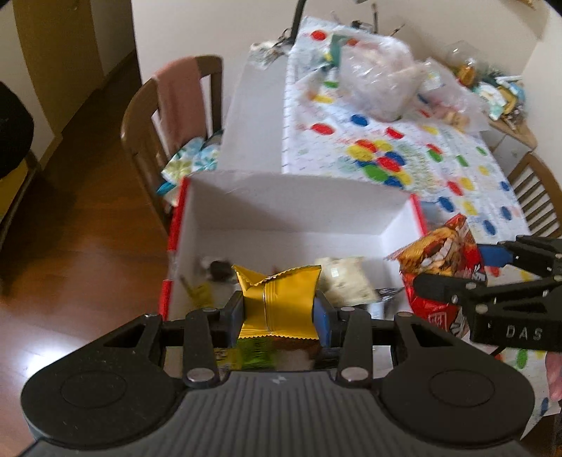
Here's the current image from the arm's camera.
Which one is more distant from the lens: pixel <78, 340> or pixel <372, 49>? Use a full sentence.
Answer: Comparing how far pixel <78, 340> and pixel <372, 49> are from the camera, the farther is pixel <78, 340>.
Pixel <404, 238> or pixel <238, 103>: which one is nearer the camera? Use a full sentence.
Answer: Looking at pixel <404, 238> and pixel <238, 103>, the camera sits closer to pixel <404, 238>.
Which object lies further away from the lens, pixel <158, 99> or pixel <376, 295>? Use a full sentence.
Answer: Comparing how far pixel <158, 99> and pixel <376, 295> are from the camera, the farther is pixel <158, 99>.
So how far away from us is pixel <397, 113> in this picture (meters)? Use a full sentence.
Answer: Pixel <397, 113> is at a depth of 0.547 m.
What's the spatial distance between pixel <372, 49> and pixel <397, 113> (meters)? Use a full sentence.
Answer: The Euclidean distance from pixel <372, 49> to pixel <397, 113> measures 0.170 m.
